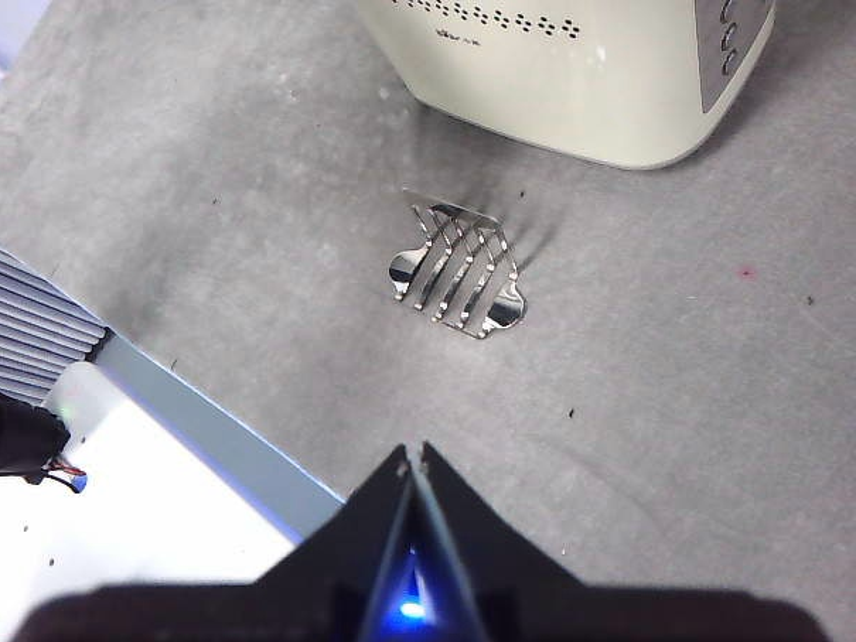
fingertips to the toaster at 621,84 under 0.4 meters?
Yes
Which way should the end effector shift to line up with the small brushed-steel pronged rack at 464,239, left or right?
Confirmed: right.
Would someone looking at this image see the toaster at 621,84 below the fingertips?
No.
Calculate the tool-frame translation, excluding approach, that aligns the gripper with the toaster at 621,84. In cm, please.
Shift 11.0 centimeters to the right and 7.5 centimeters up.
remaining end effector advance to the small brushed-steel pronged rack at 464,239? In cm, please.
About 36.6 centimeters.
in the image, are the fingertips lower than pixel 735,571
No.
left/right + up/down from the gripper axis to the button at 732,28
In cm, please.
The in-plane displacement from the gripper axis to the button at 732,28 amounts to 16.9 centimeters to the right and 10.2 centimeters up.
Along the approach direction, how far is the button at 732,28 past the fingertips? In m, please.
The button at 732,28: 0.274 meters.
